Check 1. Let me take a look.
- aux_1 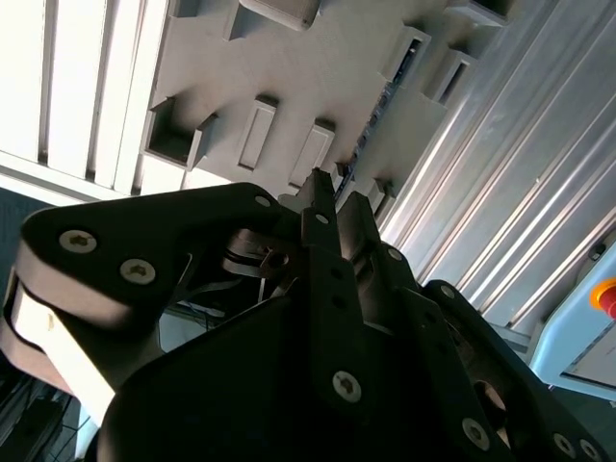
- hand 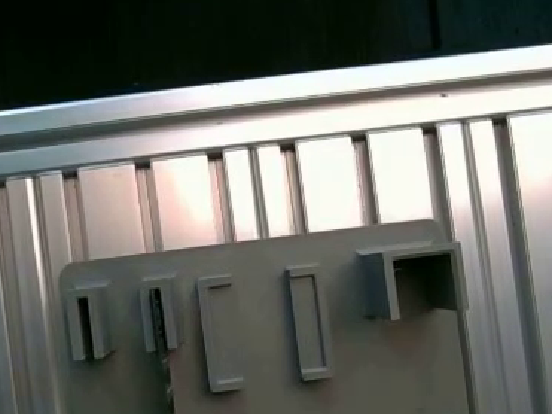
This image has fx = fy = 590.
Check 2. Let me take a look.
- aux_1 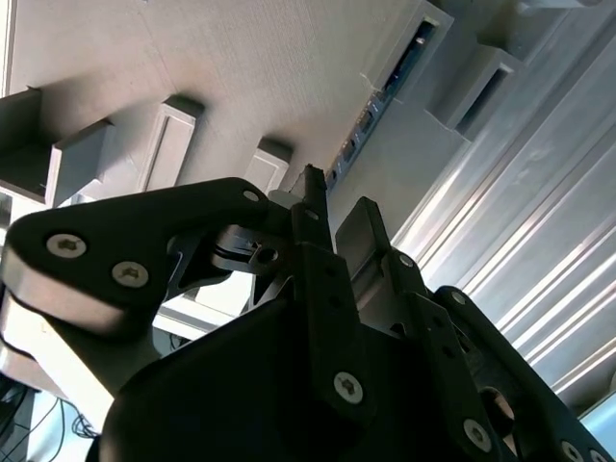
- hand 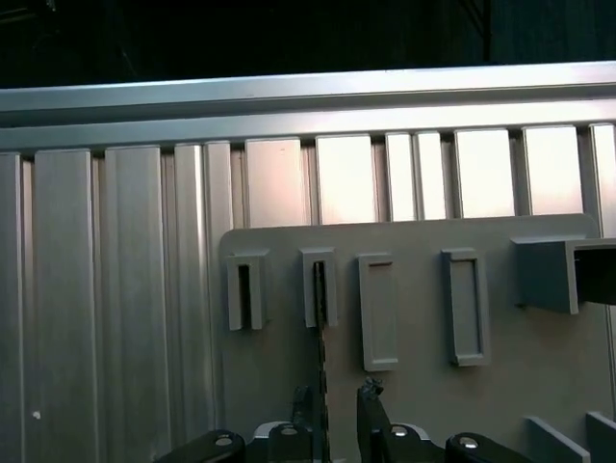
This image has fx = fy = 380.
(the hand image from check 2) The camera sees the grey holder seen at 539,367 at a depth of 20 cm.
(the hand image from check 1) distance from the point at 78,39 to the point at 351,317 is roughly 101 cm
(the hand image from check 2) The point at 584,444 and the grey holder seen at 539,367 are 5 cm apart.
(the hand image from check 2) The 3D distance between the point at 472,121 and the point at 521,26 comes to 114 cm.
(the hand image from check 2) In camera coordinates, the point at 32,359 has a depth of 21 cm.
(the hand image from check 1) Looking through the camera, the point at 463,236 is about 33 cm away.
